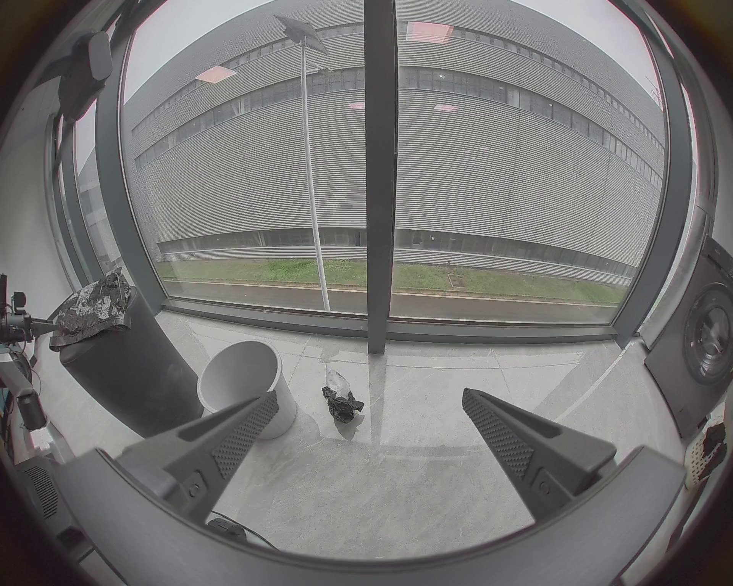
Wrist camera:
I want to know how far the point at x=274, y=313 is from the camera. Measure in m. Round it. I'd estimate 0.87 metres.
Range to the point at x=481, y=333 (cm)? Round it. Depth: 72 centimetres.
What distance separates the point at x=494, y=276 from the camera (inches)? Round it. Roughly 26 inches.
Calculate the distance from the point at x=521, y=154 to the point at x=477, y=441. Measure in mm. I get 849 millimetres.
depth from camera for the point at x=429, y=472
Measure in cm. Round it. About 40 centimetres from the camera.
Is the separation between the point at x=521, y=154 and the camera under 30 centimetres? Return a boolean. False
